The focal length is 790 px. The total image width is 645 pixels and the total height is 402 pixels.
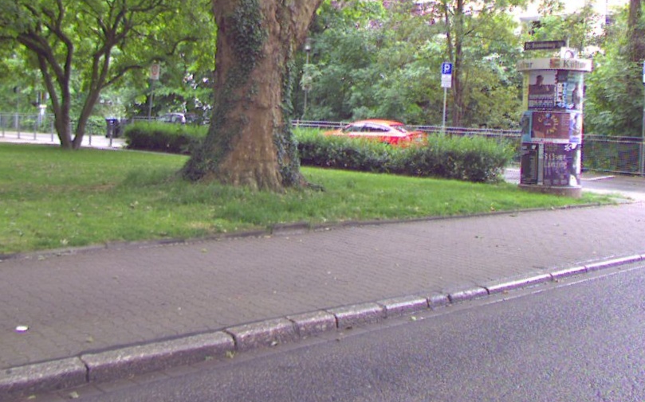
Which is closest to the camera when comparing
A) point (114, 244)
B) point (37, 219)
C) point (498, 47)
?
point (114, 244)

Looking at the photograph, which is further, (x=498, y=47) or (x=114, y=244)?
(x=498, y=47)

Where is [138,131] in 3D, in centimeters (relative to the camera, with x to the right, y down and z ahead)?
(-699, -251, 2921)

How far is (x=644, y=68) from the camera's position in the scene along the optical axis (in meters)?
26.7

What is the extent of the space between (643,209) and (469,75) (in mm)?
18323

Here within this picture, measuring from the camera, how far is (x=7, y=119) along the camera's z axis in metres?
50.4

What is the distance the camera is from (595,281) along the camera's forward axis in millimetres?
8802

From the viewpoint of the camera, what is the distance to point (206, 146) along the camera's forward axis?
1225 centimetres

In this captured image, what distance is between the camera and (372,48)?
35001mm

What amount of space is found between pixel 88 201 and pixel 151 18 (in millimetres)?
16989

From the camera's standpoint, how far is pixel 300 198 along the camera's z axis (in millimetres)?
11474

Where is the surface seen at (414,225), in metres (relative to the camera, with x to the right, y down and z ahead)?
(1.25, 0.32, 11.37)

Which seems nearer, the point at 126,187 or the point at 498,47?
the point at 126,187

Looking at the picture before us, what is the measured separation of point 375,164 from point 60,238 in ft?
50.7

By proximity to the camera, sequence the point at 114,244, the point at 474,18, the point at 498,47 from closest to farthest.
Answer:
the point at 114,244 < the point at 474,18 < the point at 498,47

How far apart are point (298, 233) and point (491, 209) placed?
4.70 metres

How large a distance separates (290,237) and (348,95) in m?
26.1

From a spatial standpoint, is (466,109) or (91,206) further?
(466,109)

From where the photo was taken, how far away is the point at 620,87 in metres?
26.5

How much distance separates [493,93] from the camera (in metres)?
36.4

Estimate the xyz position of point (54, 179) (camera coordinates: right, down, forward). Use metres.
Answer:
(-4.60, -0.34, 13.16)

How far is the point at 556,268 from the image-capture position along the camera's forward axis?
918 centimetres

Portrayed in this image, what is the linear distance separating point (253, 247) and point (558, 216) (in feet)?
22.0
